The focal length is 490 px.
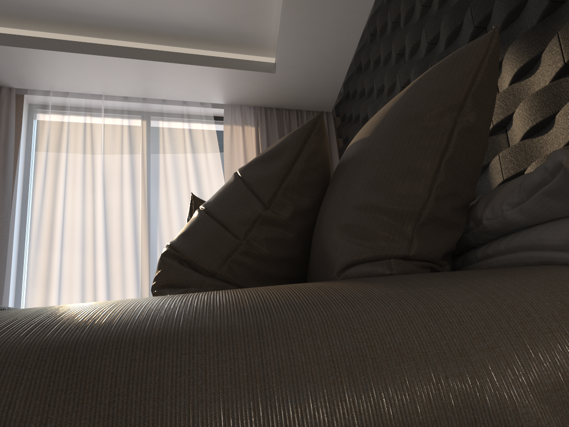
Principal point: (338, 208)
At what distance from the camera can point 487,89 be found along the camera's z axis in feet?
3.15

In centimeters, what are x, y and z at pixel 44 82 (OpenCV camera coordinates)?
(-211, -90, 351)

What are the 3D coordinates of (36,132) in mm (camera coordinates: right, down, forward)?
(-2176, -553, 3531)

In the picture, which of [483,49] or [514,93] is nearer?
[483,49]

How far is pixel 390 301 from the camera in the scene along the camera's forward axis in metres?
0.49

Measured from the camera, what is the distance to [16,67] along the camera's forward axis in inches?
130

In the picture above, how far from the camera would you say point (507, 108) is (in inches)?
64.5

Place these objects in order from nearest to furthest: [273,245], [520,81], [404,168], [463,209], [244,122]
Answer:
[404,168]
[463,209]
[273,245]
[520,81]
[244,122]

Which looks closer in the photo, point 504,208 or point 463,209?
point 504,208

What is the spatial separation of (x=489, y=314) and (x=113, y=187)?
11.8ft

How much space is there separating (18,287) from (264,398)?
11.6 ft

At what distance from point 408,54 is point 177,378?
2352 mm

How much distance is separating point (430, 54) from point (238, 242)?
63.3 inches

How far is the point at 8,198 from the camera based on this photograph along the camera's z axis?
332 centimetres

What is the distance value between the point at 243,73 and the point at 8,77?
5.30ft

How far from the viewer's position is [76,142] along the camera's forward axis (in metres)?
3.61

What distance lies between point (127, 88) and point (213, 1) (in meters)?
1.06

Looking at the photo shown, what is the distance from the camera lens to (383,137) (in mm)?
968

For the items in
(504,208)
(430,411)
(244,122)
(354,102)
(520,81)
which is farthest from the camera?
(244,122)

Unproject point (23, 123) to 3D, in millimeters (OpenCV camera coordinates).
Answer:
(-2265, -615, 3519)

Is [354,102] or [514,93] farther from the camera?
[354,102]

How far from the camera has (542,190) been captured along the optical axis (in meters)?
0.72

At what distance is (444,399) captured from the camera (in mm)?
399
